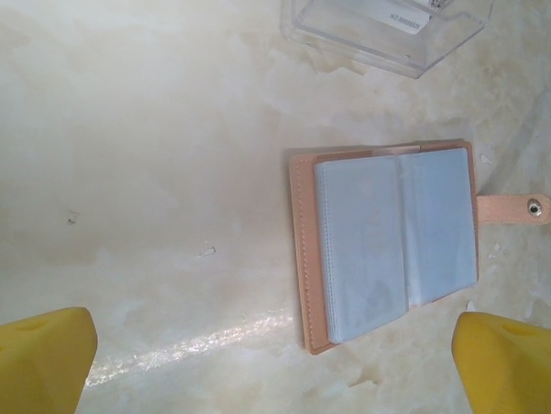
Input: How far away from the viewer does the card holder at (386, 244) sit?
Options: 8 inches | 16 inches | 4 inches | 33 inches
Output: 8 inches
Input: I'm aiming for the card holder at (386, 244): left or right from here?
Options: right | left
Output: right
